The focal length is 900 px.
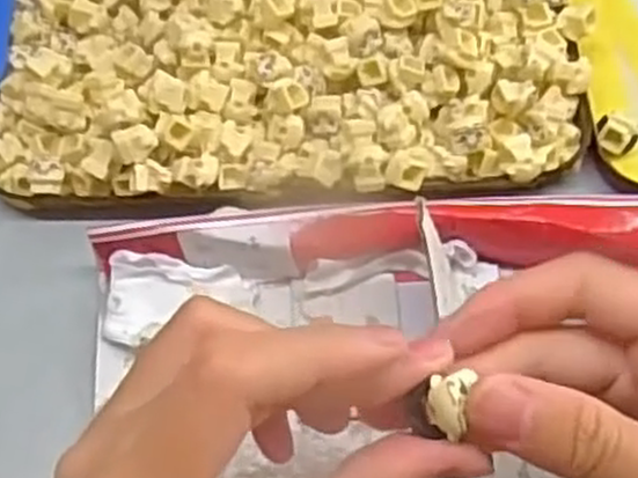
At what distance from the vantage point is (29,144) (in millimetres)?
350

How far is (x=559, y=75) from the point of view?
13.72 inches

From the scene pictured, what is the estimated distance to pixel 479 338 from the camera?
0.23m

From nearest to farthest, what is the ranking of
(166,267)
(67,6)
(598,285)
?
(598,285) < (166,267) < (67,6)

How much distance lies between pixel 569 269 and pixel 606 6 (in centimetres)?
19.6

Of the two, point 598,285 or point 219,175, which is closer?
point 598,285

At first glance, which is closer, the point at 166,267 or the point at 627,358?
the point at 627,358

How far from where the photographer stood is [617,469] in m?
0.20

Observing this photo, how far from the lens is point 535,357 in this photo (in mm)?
237

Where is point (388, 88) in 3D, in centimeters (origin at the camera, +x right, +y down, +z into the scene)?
(2.7, -5.9, 35.0)

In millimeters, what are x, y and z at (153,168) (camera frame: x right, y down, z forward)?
(-61, -26, 330)

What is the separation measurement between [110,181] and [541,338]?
0.584ft

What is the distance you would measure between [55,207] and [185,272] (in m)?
0.06

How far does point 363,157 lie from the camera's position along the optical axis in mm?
328

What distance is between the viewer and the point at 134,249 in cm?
32.4

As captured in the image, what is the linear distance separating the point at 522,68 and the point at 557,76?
19 mm

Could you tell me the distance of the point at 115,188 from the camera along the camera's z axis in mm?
342

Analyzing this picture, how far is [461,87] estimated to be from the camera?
0.35 meters

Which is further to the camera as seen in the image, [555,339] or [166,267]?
[166,267]

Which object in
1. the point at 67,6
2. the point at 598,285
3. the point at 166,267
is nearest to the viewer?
the point at 598,285

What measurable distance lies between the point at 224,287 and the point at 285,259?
26 millimetres

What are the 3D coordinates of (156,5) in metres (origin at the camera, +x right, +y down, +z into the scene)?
(-0.067, -0.097, 0.363)

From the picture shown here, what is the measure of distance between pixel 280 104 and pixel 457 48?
0.232ft
